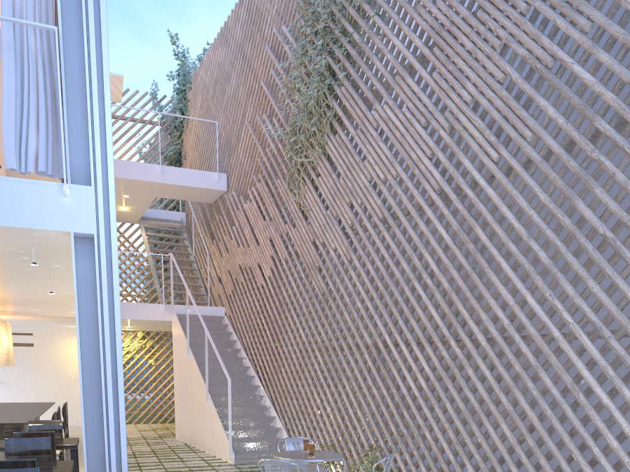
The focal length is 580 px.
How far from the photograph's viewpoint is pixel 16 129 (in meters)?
2.42

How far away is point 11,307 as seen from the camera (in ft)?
16.3

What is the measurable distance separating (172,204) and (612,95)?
655 centimetres

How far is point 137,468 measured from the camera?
13.2ft

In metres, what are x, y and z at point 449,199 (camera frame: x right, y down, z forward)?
(0.70, -0.17, 3.31)

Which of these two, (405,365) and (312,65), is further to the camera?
(312,65)

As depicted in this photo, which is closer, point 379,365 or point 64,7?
point 64,7

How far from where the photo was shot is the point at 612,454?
3.30m

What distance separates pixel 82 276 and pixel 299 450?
4.32 feet

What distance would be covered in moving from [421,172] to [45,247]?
196 cm

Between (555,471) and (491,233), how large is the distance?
1.18 meters

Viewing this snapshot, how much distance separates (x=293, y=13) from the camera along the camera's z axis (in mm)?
5419

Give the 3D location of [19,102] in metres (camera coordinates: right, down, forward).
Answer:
(-1.07, -0.44, 2.45)

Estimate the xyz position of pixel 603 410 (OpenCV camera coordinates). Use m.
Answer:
(1.80, 1.02, 3.44)

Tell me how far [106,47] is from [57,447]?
1902mm

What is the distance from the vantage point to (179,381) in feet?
18.9

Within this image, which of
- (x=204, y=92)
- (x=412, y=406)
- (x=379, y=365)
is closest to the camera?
(x=412, y=406)

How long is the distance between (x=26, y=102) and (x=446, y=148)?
1.99 meters

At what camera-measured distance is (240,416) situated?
4.78 meters

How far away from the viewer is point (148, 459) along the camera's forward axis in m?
4.44

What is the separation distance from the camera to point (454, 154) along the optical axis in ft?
11.0

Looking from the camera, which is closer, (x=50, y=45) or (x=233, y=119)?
(x=50, y=45)

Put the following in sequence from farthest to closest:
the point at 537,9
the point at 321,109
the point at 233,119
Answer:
the point at 233,119 > the point at 321,109 > the point at 537,9
